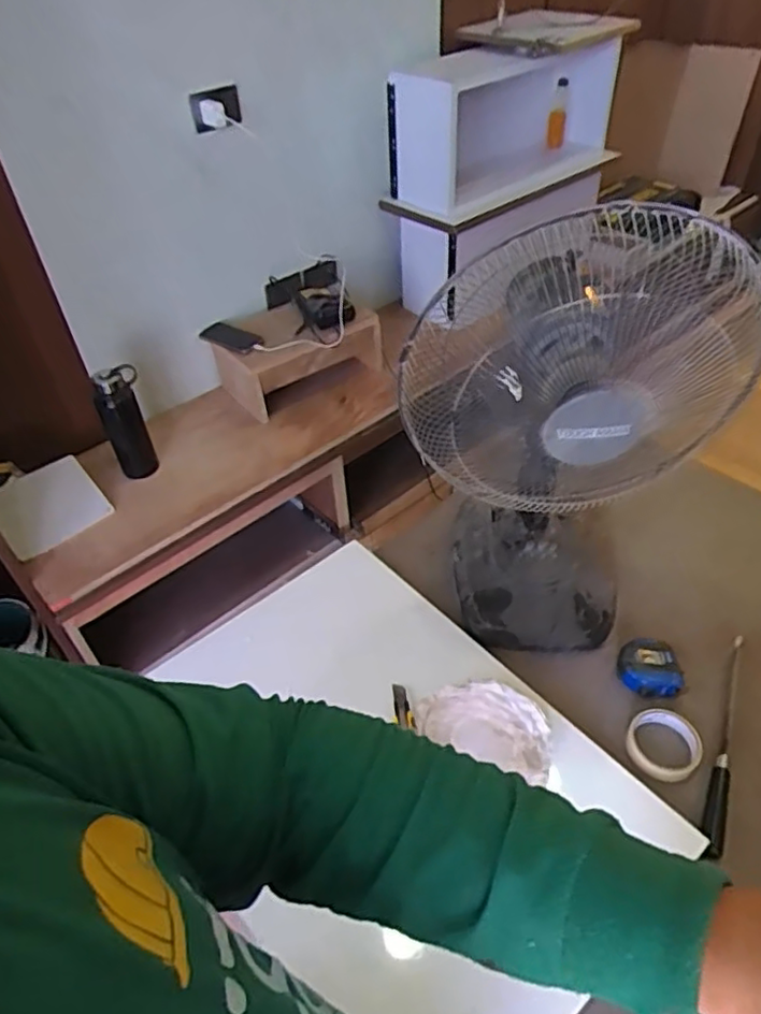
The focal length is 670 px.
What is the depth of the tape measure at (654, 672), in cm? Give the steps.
Edge pixels: (616, 672), (683, 673)
Real size ~ 9.3 cm
Size in pixels = sqrt((683 - 616)**2 + (673 - 672)**2) = 67 px
Distance from the camera = focal length * real size / size in pixels = 670 * 9.3 / 67 = 93.0 cm
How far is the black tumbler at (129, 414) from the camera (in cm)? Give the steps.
Edge pixels: (111, 368), (139, 479)
Real size ~ 28.1 cm
Size in pixels = sqrt((139 - 111)**2 + (479 - 368)**2) = 114 px
Distance from the camera = focal length * real size / size in pixels = 670 * 28.1 / 114 = 165.1 cm
